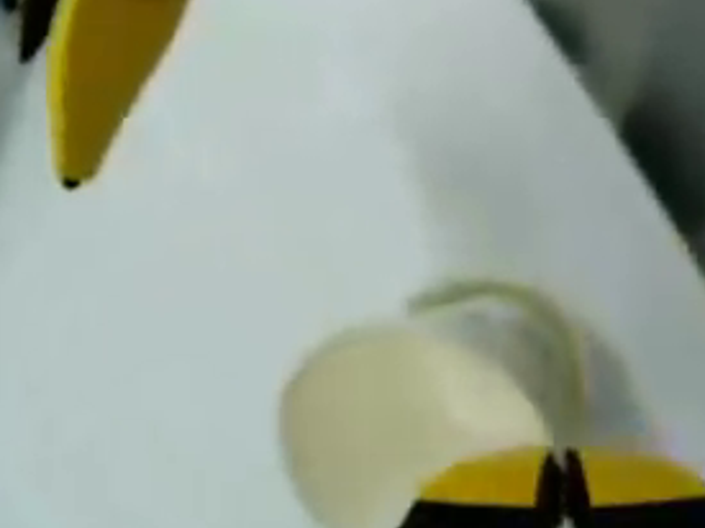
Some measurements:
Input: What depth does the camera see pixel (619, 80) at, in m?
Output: The depth is 0.267m.
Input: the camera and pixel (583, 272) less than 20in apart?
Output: Yes
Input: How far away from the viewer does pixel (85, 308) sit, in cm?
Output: Its depth is about 41.8cm.
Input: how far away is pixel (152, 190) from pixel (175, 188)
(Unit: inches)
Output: About 1.1in apart.
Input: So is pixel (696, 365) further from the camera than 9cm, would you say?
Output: Yes
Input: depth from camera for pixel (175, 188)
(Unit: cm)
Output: About 39.1cm.
